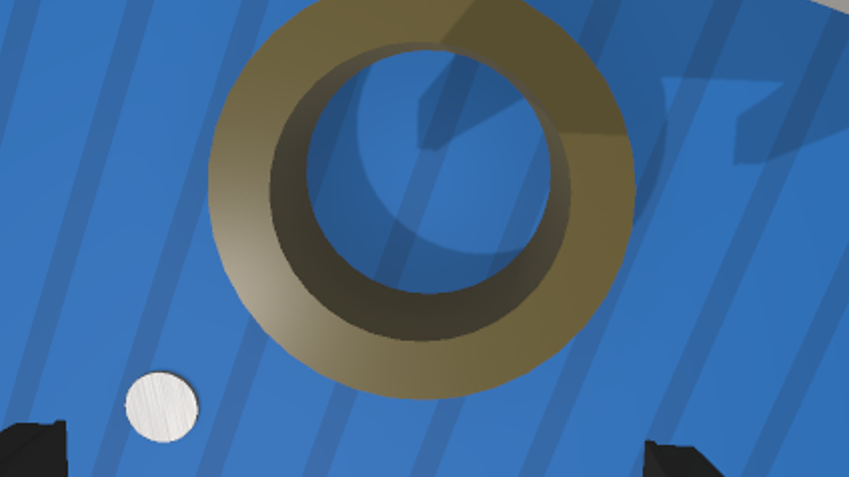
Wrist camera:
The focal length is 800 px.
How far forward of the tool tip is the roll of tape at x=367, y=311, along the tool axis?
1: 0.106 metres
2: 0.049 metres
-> 1
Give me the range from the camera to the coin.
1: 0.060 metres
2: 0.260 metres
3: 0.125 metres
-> 2
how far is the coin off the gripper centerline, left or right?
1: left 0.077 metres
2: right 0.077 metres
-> 1
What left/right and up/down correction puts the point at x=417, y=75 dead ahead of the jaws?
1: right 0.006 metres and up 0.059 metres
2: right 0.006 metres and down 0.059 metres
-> 1
